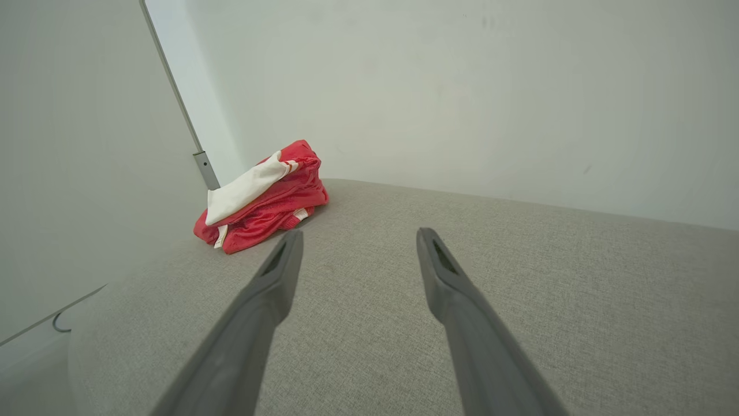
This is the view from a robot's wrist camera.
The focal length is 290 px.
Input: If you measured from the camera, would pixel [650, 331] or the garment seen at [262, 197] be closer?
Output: Pixel [650, 331].
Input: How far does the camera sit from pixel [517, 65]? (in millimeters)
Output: Approx. 476 mm.
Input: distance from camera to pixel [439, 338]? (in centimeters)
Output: Approx. 21.0 cm.
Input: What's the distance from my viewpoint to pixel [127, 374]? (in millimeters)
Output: Approx. 259 mm.
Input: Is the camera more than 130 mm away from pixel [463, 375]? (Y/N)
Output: N.
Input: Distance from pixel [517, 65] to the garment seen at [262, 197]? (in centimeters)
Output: Approx. 47.4 cm.
